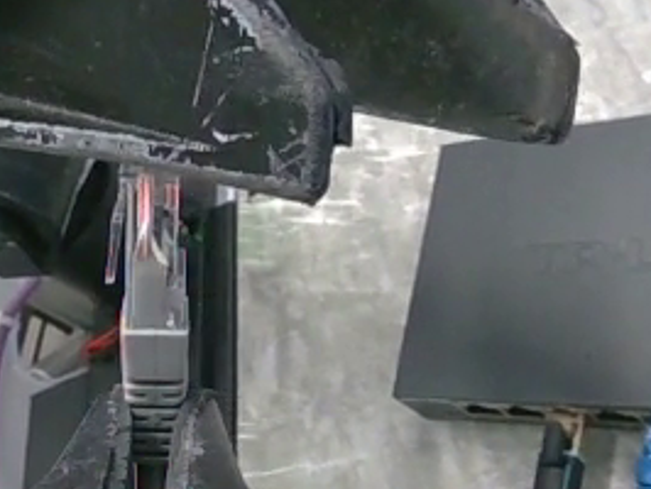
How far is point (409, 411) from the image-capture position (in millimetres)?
358

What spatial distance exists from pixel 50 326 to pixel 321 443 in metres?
0.182

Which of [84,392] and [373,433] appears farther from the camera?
[84,392]

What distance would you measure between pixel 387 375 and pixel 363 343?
19 mm

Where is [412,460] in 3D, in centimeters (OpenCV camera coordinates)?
(3.0, 7.7, 34.8)

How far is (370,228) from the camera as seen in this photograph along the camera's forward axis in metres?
0.407

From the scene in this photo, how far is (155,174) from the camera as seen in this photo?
0.131 m

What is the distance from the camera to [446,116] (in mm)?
147

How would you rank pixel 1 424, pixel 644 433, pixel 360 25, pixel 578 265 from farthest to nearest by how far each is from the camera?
pixel 1 424 → pixel 578 265 → pixel 644 433 → pixel 360 25

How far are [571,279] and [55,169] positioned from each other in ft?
0.633

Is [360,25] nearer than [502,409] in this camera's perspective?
Yes

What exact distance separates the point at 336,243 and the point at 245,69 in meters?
0.308

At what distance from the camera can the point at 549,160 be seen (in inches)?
13.52

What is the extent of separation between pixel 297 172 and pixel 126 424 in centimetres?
4.2

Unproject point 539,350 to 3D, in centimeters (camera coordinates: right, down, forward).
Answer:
(6.6, 3.4, 31.4)

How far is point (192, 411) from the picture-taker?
0.422ft

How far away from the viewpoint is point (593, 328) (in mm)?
307

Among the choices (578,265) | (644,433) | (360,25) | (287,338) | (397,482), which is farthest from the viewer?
(287,338)

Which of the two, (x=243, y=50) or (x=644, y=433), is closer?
(x=243, y=50)

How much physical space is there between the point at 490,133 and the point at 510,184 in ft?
0.680

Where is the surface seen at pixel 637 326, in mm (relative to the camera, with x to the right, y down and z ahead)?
(91, 25, 299)

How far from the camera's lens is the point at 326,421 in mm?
375

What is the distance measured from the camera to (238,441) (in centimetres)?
39.5
